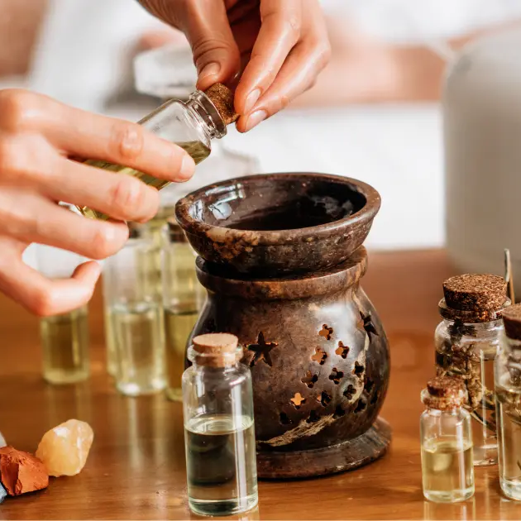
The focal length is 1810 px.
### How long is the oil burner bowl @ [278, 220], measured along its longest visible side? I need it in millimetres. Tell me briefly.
At its longest, the oil burner bowl @ [278, 220] measures roughly 84 millimetres.

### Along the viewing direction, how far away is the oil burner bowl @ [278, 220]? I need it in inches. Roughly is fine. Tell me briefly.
The z-distance from the camera to the oil burner bowl @ [278, 220] is 32 inches.

